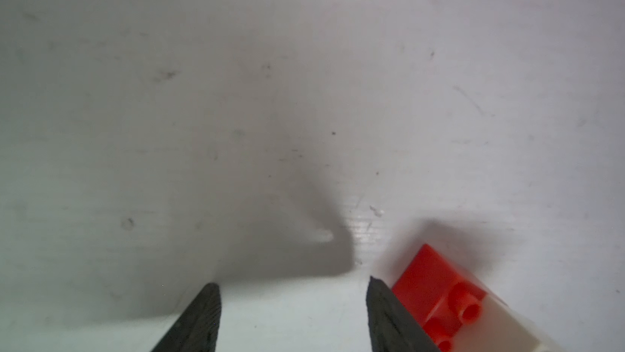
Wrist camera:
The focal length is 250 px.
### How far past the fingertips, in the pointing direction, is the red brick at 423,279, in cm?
0.6 centimetres in the pointing direction.

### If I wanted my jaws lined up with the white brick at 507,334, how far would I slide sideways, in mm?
My estimate is 71 millimetres right.

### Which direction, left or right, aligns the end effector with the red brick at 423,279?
Hmm, right.

